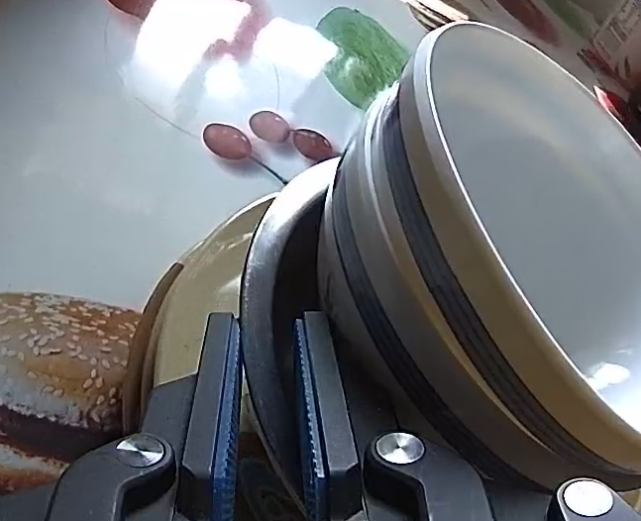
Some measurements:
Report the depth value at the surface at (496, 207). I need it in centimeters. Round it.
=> About 16 centimeters
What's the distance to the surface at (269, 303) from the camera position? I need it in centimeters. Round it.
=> About 13 centimeters
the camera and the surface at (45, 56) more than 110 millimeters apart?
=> Yes
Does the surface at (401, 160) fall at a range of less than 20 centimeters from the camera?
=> Yes
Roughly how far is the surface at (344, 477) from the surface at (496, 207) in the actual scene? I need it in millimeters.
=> About 100 millimeters
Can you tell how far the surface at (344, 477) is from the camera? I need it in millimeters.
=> About 79 millimeters
